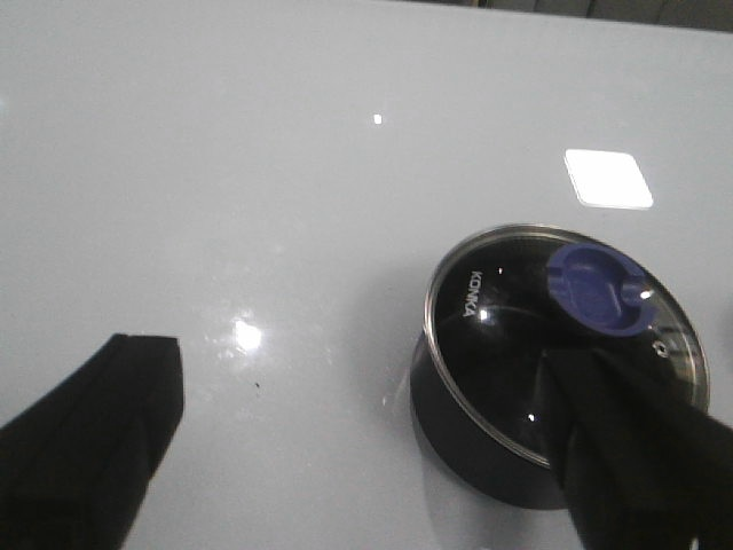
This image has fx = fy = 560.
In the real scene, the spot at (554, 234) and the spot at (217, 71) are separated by 41.2 centimetres, point to point.
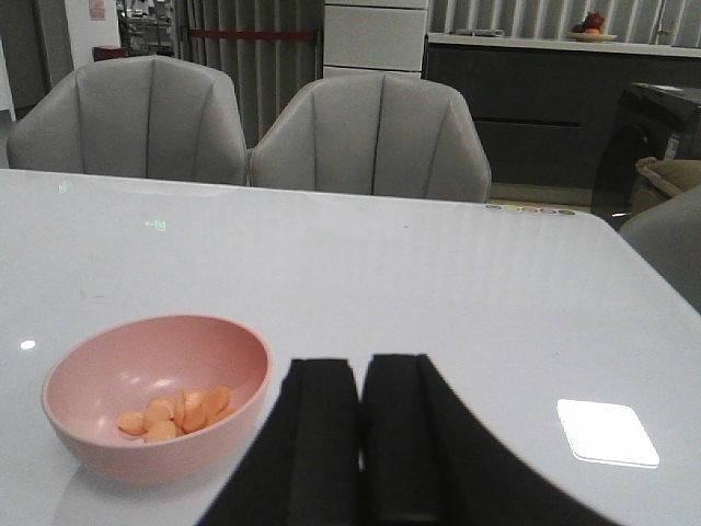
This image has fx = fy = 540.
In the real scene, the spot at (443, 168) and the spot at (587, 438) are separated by 75.6 centimetres, point to point.
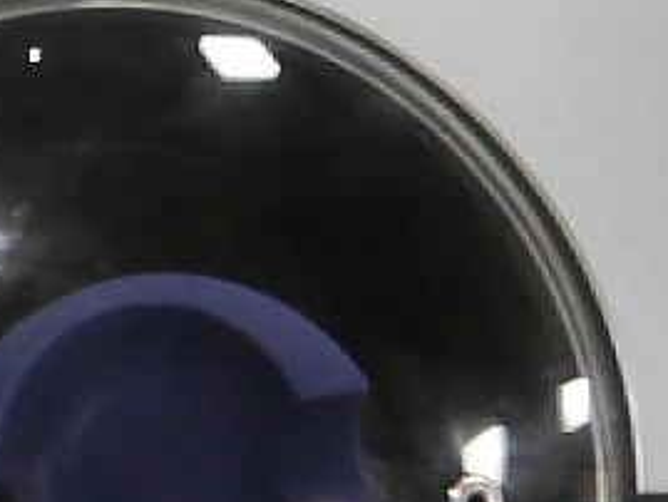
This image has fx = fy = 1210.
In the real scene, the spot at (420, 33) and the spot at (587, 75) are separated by 4.5 centimetres, point to point.
